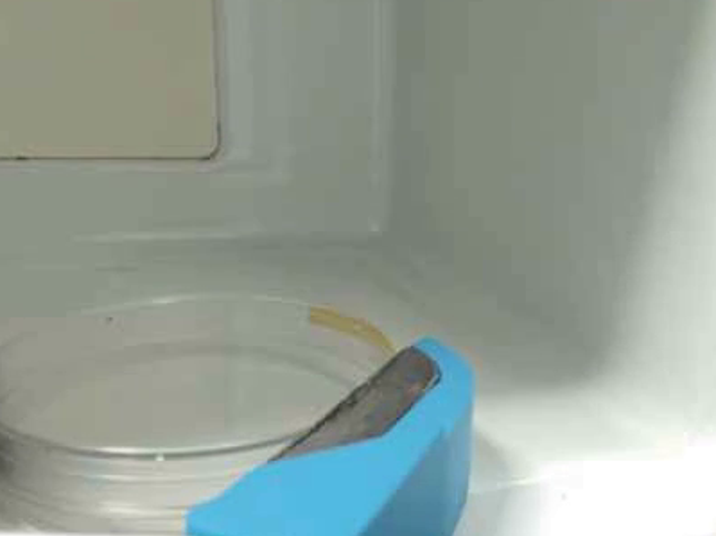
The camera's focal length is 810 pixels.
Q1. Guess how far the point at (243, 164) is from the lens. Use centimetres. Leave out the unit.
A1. 34.4

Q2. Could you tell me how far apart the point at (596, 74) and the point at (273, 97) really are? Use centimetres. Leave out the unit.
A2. 16.3

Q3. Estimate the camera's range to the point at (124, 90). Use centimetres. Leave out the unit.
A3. 32.3

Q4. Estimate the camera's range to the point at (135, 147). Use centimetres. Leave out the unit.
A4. 32.9

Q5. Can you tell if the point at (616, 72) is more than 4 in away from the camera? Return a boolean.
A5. True

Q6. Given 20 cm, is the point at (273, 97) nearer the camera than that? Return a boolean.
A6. False

